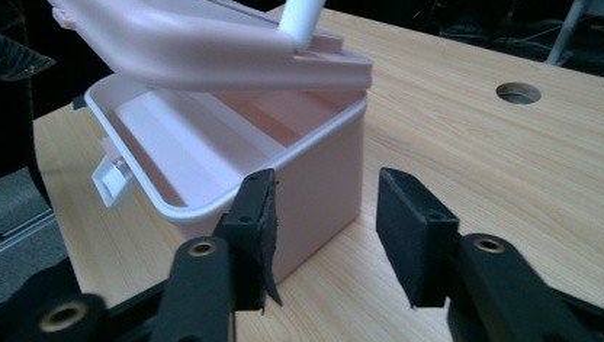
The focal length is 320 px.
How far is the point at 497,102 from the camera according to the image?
39.3 cm

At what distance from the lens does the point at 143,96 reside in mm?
311

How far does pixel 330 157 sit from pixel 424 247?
149 mm

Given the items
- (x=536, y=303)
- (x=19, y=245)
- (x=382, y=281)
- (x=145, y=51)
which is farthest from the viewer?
(x=19, y=245)

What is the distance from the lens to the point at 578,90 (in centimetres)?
38.7

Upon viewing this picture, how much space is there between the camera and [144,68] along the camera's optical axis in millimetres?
134

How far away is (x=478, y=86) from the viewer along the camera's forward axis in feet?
1.383

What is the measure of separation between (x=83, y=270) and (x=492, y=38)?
200.9 cm

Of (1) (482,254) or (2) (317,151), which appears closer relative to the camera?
(1) (482,254)

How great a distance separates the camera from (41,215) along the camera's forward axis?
1.280 m

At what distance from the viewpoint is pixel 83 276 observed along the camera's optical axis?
0.999 ft

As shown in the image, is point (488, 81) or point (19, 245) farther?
point (19, 245)

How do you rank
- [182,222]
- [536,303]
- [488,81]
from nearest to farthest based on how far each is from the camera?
[536,303] < [182,222] < [488,81]

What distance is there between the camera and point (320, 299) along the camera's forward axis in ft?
0.846

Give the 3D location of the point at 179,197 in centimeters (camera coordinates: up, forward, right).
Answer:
(-1.8, 21.2, -8.3)

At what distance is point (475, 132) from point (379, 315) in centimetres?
24.1

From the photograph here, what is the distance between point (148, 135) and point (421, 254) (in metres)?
0.254

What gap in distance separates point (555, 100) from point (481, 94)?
81mm

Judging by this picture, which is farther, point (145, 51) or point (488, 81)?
point (488, 81)

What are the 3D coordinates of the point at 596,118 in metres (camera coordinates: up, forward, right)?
(0.059, 0.351, 0.329)

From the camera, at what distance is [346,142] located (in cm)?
22.3

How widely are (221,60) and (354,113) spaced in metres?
0.097

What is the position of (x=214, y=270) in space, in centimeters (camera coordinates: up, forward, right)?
(-1.9, 6.2, -1.7)
